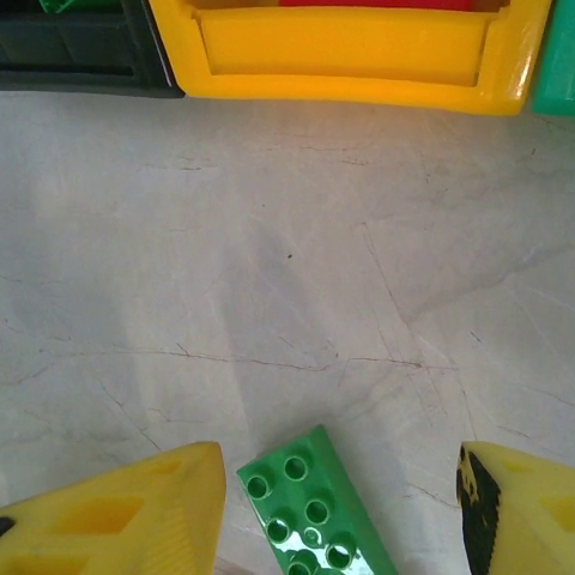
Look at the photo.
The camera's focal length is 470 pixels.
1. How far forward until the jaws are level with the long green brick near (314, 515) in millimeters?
42
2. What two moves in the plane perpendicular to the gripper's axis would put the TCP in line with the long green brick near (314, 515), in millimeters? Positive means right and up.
[-8, -68]
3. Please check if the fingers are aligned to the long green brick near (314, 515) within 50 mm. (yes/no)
No.
